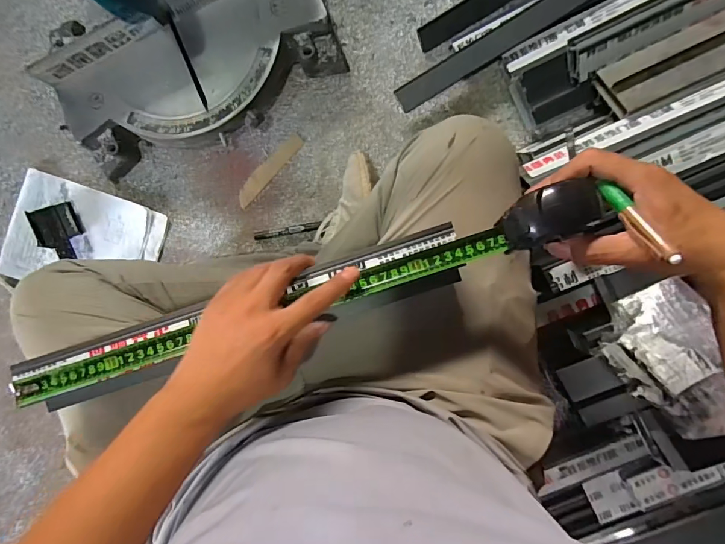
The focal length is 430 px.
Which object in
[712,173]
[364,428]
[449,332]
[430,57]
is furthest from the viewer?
[430,57]

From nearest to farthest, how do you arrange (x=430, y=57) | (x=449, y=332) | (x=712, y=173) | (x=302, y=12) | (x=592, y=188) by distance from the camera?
(x=592, y=188) < (x=449, y=332) < (x=712, y=173) < (x=302, y=12) < (x=430, y=57)

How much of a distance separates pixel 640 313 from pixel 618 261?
26.3 cm

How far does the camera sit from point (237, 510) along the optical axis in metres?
0.261

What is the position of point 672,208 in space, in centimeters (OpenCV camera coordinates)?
(22.4, -4.6, 34.0)

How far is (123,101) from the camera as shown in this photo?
2.244 feet

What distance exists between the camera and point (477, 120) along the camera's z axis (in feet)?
1.730

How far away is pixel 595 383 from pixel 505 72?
49.2cm

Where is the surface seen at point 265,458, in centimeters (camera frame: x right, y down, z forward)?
(-7.1, 13.4, 30.2)

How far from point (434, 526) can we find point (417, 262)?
0.709ft

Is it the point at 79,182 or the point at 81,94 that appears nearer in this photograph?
the point at 81,94

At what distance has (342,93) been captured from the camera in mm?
744

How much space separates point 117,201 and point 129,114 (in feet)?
0.562

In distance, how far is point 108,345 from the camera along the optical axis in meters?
0.383

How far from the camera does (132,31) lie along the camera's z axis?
64.6 cm

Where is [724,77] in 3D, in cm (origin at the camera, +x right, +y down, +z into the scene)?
(47.0, -25.5, 61.7)

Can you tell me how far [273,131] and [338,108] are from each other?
0.122 meters

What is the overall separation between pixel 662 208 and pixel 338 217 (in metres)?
0.433

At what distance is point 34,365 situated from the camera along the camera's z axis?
0.381 meters

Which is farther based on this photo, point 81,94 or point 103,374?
point 81,94

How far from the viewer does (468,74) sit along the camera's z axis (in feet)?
2.332

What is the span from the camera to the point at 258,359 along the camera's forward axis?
332 mm
